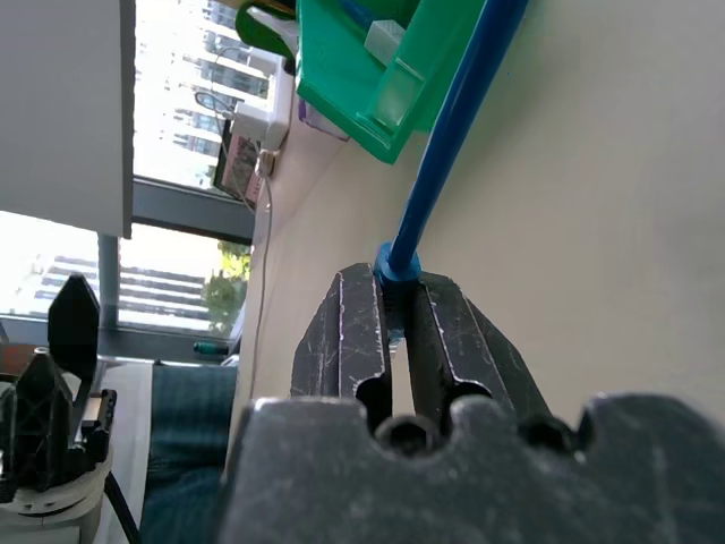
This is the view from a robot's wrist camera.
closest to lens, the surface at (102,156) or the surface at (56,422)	surface at (56,422)
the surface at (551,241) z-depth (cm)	15.7
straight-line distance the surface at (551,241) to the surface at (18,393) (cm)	28.6
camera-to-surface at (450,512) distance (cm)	3.8
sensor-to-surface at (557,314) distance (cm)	14.8
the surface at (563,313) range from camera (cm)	14.6
